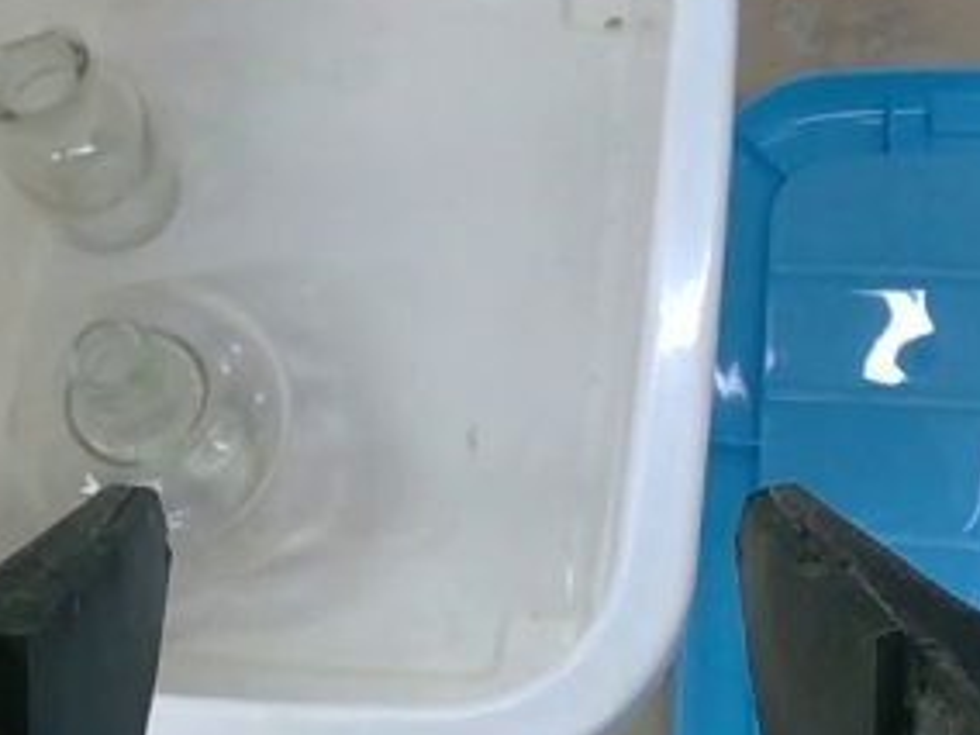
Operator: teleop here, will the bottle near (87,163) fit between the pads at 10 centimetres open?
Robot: Yes.
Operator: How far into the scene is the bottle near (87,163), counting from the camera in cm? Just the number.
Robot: 43.8
